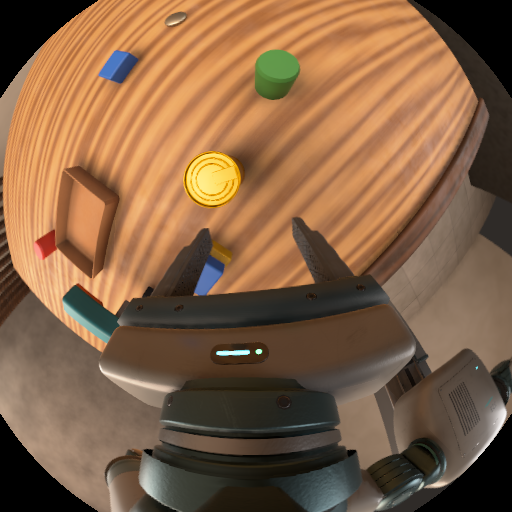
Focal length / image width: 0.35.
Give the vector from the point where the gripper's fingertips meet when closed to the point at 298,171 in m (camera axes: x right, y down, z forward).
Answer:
(0.074, -0.109, 0.060)

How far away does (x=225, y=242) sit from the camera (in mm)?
326

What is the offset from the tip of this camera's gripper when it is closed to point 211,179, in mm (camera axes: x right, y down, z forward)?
(-41, -52, -32)

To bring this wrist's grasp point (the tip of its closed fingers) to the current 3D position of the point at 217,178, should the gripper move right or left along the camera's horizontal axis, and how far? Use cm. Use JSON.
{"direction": "left", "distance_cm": 3.4}

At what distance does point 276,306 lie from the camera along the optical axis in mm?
70

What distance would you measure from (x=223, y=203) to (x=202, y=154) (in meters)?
0.058

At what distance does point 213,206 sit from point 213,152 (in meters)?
0.058

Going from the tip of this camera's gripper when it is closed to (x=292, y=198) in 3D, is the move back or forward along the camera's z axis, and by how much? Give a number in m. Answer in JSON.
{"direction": "forward", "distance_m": 0.083}

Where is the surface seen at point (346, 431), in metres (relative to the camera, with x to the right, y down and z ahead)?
(1.223, 2.372, 1.389)

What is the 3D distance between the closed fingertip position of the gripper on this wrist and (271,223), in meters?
0.113

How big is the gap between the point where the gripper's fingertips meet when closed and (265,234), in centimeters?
11.7

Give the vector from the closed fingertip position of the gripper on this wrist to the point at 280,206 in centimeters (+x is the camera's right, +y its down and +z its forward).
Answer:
(4.7, -5.6, 8.9)

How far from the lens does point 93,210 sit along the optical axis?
273 mm

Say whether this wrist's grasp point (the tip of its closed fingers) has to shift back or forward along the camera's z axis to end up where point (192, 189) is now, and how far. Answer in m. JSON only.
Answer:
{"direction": "back", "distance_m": 0.028}

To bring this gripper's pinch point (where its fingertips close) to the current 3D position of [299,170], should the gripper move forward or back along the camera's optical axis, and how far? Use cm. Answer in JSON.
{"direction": "forward", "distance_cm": 5.9}

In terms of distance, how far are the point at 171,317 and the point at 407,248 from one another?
0.454 m

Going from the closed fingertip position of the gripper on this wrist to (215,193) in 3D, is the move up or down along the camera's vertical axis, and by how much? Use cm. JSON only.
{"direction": "up", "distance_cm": 3.9}

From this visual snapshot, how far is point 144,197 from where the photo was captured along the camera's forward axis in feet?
0.908

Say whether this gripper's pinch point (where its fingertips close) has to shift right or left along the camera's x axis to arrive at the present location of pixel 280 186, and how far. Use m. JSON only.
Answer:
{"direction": "right", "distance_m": 0.046}

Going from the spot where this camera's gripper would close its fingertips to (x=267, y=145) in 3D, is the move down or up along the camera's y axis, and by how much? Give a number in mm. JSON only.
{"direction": "up", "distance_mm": 144}
